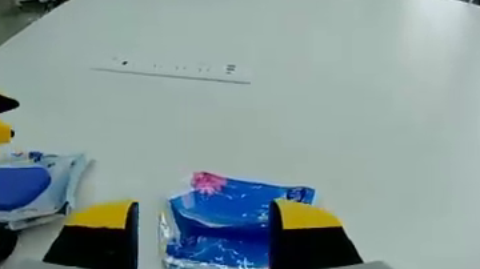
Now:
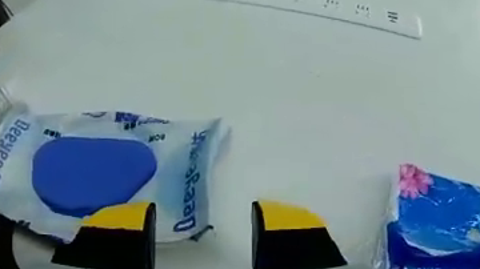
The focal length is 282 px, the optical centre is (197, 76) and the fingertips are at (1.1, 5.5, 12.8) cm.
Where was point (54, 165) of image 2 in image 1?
out of view
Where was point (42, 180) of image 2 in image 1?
out of view
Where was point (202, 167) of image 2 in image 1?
[69, 176]
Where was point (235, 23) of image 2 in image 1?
[108, 88]
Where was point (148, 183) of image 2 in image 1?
[45, 191]
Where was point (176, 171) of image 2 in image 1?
[61, 183]
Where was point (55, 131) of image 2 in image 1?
out of view
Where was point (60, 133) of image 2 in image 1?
out of view
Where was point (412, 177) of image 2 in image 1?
[207, 180]
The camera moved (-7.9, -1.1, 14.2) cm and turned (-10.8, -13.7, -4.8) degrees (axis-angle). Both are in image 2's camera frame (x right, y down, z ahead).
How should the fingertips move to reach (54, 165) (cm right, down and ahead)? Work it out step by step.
Match in image 1: out of view, so can't triangulate
Depth: about 19.8 cm
Right of the camera: about -11.6 cm
Down from the camera: about 7.2 cm
Offset = (right, down, depth) - fingertips = (-11.6, 7.2, 19.8) - (1.1, 5.5, 12.8) = (-12.7, 1.7, 7.0) cm
Between the fingers? no
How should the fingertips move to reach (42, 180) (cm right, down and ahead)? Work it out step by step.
Match in image 1: out of view, so can't triangulate
Depth: about 18.7 cm
Right of the camera: about -12.3 cm
Down from the camera: about 8.3 cm
Offset = (right, down, depth) - fingertips = (-12.3, 8.3, 18.7) - (1.1, 5.5, 12.8) = (-13.4, 2.8, 5.9) cm
Between the fingers? no
